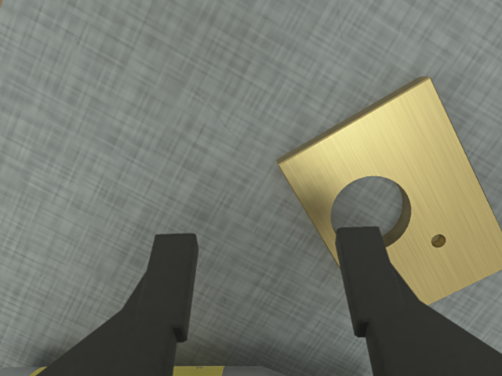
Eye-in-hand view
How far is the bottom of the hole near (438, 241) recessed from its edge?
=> 0.5cm.
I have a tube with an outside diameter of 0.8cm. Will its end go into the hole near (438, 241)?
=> No.
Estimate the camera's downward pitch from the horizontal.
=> 74 deg.
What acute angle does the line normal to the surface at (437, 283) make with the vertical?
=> 0 deg.
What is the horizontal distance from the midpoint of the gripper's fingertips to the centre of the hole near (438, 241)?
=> 6.4cm.
